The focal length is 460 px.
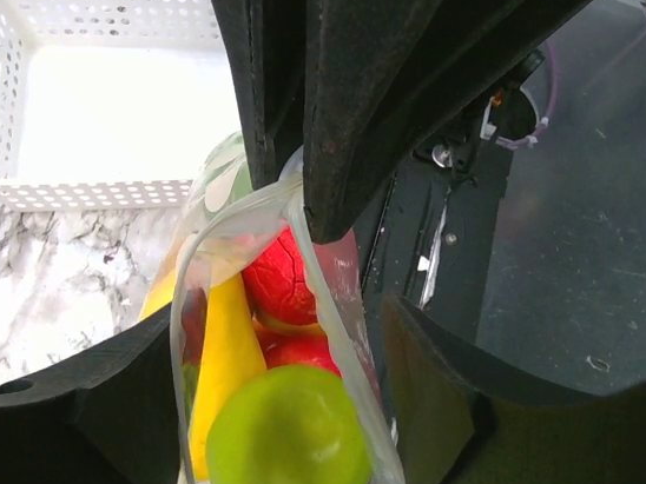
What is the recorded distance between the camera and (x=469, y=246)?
0.499m

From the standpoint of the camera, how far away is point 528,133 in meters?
0.560

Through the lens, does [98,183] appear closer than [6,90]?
Yes

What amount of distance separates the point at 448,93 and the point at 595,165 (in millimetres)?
570

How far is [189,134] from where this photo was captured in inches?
19.02

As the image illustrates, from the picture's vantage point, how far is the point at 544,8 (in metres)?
0.077

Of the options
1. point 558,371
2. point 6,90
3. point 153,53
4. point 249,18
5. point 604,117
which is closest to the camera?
point 249,18

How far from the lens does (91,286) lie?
0.420 meters

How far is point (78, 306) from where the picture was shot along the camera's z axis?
1.353 feet

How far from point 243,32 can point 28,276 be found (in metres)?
0.432

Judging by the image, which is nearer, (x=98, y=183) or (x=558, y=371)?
(x=98, y=183)

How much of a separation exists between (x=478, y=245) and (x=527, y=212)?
78 millimetres

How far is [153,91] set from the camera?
1.613 ft

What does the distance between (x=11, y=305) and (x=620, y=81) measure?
756 millimetres

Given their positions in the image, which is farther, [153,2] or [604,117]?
[604,117]

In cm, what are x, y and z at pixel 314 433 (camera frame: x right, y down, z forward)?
(-0.4, 7.8, 18.8)

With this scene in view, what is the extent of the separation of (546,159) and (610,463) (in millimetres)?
578

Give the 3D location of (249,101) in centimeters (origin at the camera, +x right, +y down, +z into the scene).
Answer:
(-1.3, -2.6, 8.4)

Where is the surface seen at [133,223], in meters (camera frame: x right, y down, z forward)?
(-0.184, -0.018, 0.445)

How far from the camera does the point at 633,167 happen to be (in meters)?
0.572

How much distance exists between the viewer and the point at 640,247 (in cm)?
53.7

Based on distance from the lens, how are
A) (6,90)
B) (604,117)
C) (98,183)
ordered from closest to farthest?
1. (98,183)
2. (6,90)
3. (604,117)

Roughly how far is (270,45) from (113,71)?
49.6cm
